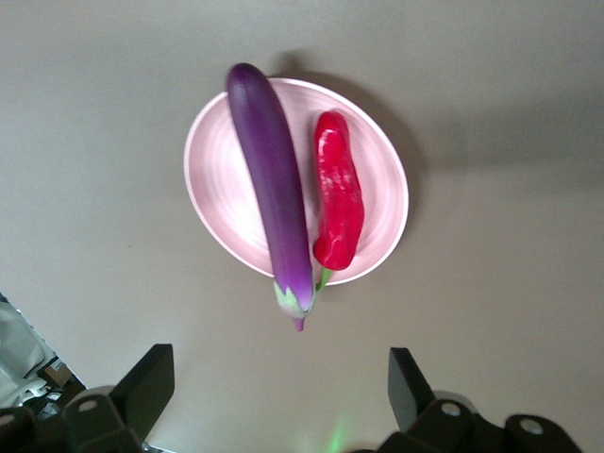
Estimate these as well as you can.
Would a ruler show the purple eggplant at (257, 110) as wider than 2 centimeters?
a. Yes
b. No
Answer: a
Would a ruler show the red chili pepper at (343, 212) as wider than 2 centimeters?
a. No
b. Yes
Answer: b
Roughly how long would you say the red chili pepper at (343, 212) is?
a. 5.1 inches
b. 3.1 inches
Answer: a
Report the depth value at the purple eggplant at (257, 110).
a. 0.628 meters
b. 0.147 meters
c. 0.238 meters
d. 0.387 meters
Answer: c
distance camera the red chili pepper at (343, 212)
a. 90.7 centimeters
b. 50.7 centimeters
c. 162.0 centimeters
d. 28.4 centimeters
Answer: d
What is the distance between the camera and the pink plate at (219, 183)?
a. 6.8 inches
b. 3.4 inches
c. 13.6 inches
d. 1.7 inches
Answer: c
